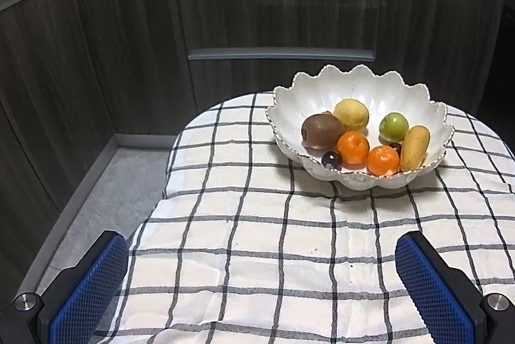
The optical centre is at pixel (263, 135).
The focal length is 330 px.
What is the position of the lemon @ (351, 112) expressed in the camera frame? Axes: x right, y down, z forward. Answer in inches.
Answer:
(5.5, -1.7, 19.2)
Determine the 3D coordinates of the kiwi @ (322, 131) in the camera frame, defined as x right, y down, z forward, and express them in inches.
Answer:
(3.5, -0.5, 18.3)
